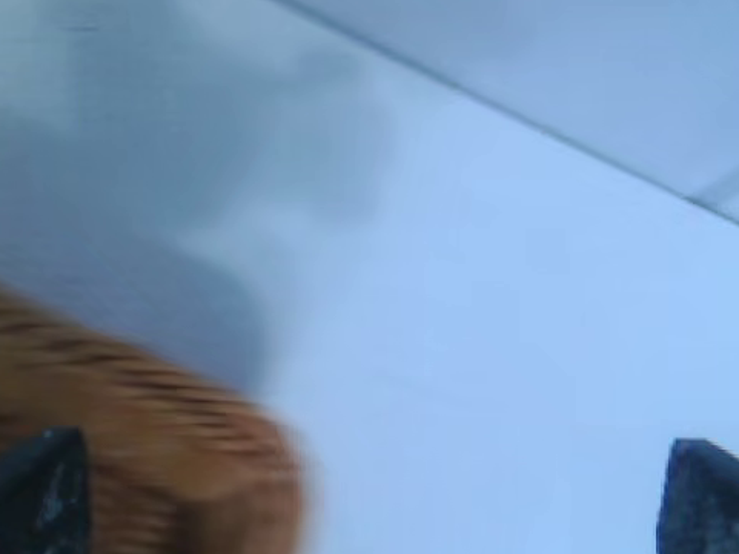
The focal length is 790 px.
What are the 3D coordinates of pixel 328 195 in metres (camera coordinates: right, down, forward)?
(-0.017, -0.033, 0.317)

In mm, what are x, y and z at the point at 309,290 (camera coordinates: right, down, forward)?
(-24, 5, 309)

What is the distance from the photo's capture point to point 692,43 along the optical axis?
10.23 inches

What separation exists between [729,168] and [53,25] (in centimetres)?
27.6

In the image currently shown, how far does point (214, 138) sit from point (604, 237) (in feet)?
0.534

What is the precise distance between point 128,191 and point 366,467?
0.142 m

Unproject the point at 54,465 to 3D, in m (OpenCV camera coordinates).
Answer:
(-0.042, 0.025, 0.107)

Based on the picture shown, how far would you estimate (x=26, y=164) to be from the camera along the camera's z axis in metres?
0.313

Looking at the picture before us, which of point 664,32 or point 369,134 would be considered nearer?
point 664,32

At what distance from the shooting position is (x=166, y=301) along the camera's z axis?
0.306 metres

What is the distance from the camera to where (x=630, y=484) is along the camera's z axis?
300 millimetres

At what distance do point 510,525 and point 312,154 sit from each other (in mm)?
164

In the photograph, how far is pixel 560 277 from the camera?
0.316 m

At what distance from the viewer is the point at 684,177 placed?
32.4 cm

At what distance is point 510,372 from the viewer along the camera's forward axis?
0.307 meters

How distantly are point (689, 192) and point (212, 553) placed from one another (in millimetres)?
234

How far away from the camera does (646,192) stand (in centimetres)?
32.4

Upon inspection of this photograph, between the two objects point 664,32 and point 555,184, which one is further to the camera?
point 555,184

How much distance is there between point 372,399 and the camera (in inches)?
11.92

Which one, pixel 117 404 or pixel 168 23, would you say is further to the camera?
pixel 168 23

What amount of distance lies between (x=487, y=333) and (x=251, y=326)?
93 millimetres
